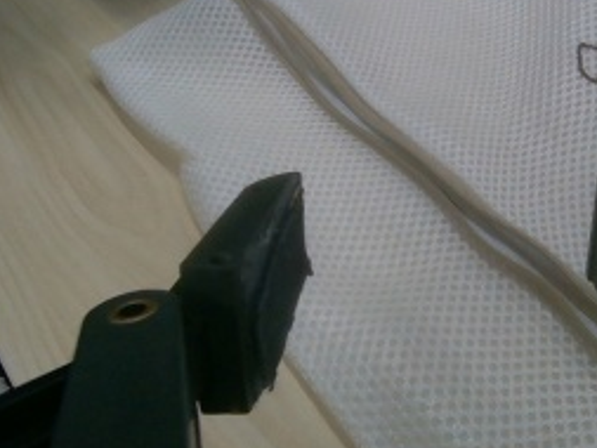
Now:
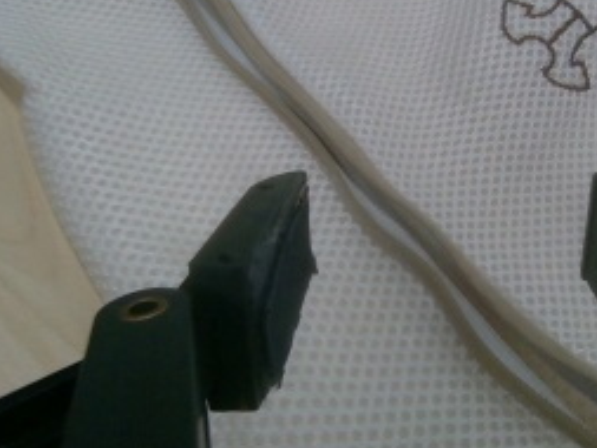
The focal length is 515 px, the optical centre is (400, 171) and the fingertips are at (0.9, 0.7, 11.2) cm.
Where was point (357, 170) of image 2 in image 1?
[469, 206]
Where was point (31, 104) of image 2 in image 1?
[191, 170]
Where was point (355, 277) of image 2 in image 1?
[478, 296]
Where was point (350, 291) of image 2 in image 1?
[476, 309]
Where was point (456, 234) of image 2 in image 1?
[564, 254]
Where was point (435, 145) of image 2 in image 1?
[533, 177]
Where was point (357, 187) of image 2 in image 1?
[471, 220]
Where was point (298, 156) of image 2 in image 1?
[414, 196]
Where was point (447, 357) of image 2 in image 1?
[572, 363]
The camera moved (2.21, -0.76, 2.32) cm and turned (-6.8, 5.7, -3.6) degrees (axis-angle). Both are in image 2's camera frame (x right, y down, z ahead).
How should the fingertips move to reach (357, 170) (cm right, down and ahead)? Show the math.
In image 1: (469, 206)
Lens distortion: small
Corrected for the turn = (469, 206) rotated by (6.8, -5.7, 3.6) degrees = (417, 147)
Shift in x = 417 - 357 = 60 px
Pixels from centre = 417 - 400 = 17 px
Depth = (focal length * move right - pixels from centre * move ahead) / shift = (515 * 2.21 - 17 * 2.32) / 60 = (1138.15 - 39.44) / 60 = 1098.71 / 60 = 18.3 cm
Right of the camera = (x - centre x) * depth / focal length = (357 - 400) * 18.3 / 515 = -1.5 cm
Down from the camera = (y - centre y) * depth / focal length = (170 - 171) * 18.3 / 515 = 0.0 cm
Offset = (right, down, depth) - fingertips = (-1.5, 0.0, 18.3) - (0.9, 0.7, 11.2) = (-2.4, -0.7, 7.1) cm
Is that point where the fingertips would close? no
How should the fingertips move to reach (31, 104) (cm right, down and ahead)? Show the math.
In image 1: (191, 170)
Lens distortion: small
Corrected for the turn = (191, 170) rotated by (6.8, -5.7, 3.6) degrees = (129, 91)
Shift in x = 129 - 31 = 98 px
Pixels from centre = 129 - 400 = -271 px
Depth = (focal length * move right - pixels from centre * move ahead) / shift = (515 * 2.21 - (-271) * 2.32) / 98 = (1138.15 - (-628.72)) / 98 = 1766.87 / 98 = 18.0 cm
Right of the camera = (x - centre x) * depth / focal length = (31 - 400) * 18.0 / 515 = -12.9 cm
Down from the camera = (y - centre y) * depth / focal length = (104 - 171) * 18.0 / 515 = -2.3 cm
Offset = (right, down, depth) - fingertips = (-12.9, -2.3, 18.0) - (0.9, 0.7, 11.2) = (-13.8, -3.0, 6.8) cm
Is that point where the fingertips would close? no
